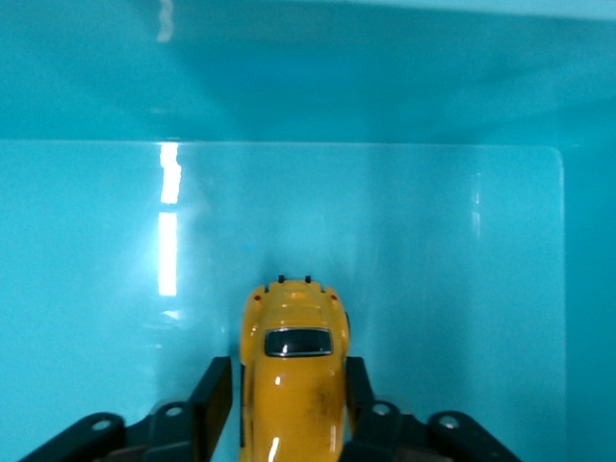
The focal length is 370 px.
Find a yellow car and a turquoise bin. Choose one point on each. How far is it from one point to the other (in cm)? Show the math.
Yellow car: at (294, 346), depth ≈ 13.3 cm
Turquoise bin: at (409, 153), depth ≈ 18.1 cm
Gap across the image ≈ 9.6 cm
Depth gap = 18.1 − 13.3 = 4.8 cm
Total distance = √(gap across the image² + depth gap²) = √(9.6² + 4.8²) = 10.7 cm
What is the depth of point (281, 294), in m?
0.149
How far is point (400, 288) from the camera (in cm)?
18.0
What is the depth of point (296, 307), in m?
0.144
